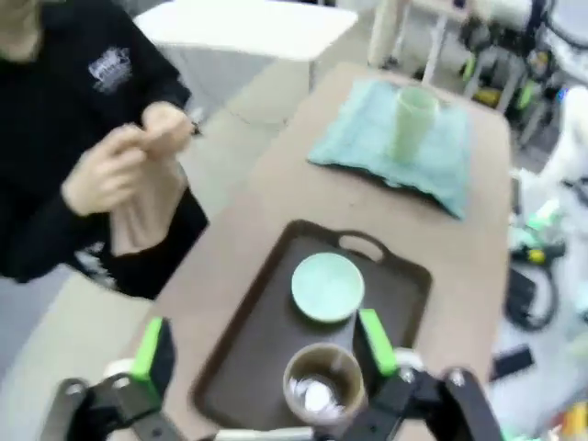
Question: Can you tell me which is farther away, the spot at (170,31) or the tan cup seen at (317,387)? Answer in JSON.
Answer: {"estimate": "spot at (170,31)"}

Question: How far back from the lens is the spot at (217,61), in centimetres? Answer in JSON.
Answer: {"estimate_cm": 237.2}

